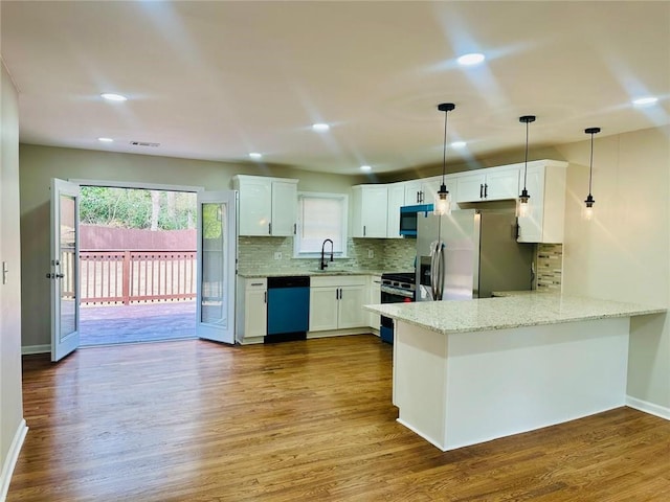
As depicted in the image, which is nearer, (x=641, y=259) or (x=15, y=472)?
(x=15, y=472)

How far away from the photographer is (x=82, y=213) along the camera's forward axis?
376 inches

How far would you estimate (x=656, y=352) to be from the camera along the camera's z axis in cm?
374

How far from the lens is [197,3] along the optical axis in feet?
6.14

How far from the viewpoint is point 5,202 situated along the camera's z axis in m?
2.60

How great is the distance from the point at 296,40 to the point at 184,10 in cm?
53

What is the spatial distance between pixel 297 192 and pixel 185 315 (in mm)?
3068

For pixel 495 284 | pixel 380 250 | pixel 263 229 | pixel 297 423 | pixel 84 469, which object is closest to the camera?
pixel 84 469

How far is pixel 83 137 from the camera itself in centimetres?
467

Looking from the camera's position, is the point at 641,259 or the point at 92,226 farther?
the point at 92,226

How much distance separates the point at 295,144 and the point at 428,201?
6.51 feet

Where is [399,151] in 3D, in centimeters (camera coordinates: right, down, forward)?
(72, -111, 510)

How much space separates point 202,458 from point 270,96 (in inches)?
94.2

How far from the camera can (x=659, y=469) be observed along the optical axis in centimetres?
285

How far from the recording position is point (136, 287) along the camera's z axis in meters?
8.83

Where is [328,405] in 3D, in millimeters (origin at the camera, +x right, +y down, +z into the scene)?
(-56, 1280, 3807)

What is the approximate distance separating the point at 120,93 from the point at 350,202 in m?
4.33

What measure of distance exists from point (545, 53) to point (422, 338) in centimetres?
190

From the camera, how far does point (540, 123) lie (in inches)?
147

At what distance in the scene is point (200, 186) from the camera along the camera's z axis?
600 cm

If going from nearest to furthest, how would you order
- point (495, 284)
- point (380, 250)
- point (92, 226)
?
point (495, 284) < point (380, 250) < point (92, 226)

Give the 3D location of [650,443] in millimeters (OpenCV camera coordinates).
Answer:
(2192, 1341, 3189)

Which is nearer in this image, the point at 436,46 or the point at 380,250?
the point at 436,46
